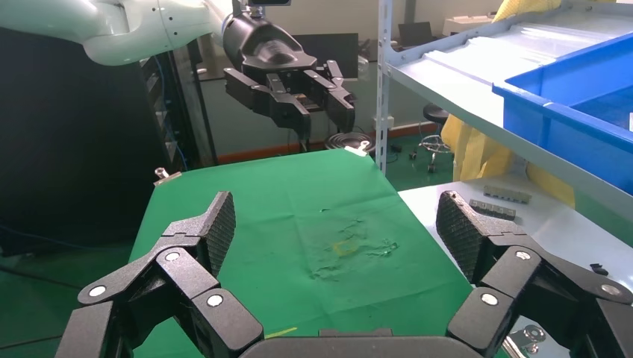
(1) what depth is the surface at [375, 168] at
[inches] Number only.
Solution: 34.1
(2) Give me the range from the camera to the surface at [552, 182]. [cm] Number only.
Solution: 91.2
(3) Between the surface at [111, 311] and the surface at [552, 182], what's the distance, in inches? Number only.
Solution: 43.1
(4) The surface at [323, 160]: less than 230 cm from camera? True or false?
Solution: true
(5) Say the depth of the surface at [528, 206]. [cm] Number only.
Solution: 86.8
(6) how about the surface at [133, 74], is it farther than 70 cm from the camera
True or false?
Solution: true
